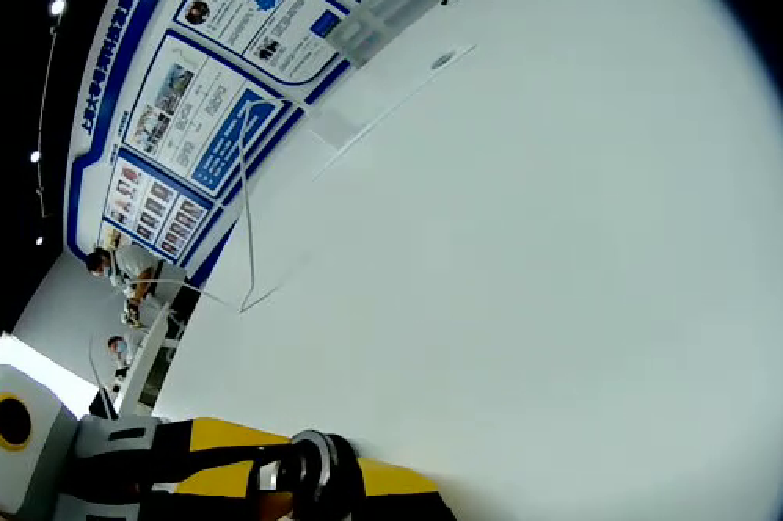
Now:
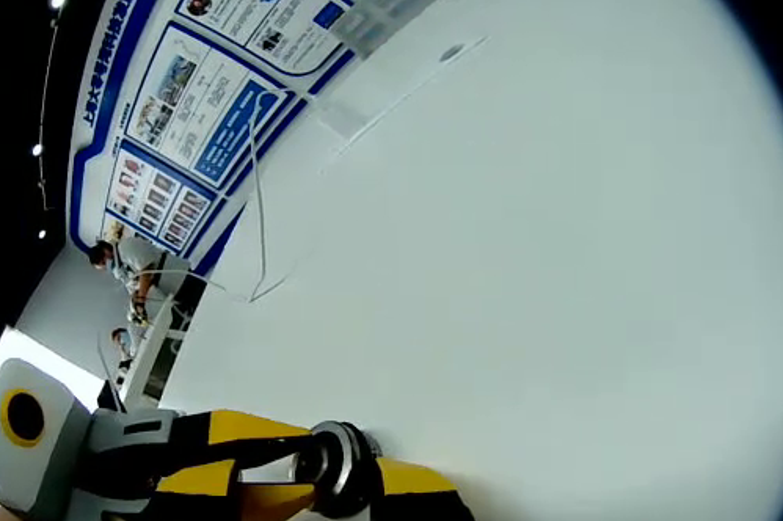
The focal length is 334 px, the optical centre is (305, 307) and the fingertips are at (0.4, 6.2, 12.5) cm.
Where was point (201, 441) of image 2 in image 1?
[183, 448]
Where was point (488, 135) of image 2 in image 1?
[475, 143]
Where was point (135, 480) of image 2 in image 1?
[119, 488]
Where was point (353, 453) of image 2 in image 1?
[331, 461]
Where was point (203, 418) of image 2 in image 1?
[185, 425]
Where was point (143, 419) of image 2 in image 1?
[128, 426]
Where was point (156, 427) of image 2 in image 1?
[140, 434]
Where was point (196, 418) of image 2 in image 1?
[179, 425]
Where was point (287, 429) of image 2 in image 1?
[268, 437]
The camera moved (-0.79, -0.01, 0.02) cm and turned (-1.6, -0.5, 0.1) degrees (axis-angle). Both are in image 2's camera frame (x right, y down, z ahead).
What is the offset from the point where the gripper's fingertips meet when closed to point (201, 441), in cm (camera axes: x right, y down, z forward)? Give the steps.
Match in image 1: (183, 448)
Lens distortion: too large to triangulate
Estimated depth ≈ 13.7 cm
Right of the camera ≈ -4.7 cm
Down from the camera ≈ 6.1 cm
Offset = (right, down, depth) - fingertips = (-4.7, 6.1, 13.7) - (0.4, 6.2, 12.5) = (-5.1, -0.1, 1.2) cm
Between the fingers? no
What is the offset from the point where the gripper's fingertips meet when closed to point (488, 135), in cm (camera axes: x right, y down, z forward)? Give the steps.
Match in image 1: (475, 143)
Lens distortion: too large to triangulate
Estimated depth ≈ 16.8 cm
Right of the camera ≈ 11.6 cm
Down from the camera ≈ -10.9 cm
Offset = (right, down, depth) - fingertips = (11.6, -10.9, 16.8) - (0.4, 6.2, 12.5) = (11.2, -17.1, 4.3) cm
Between the fingers? no
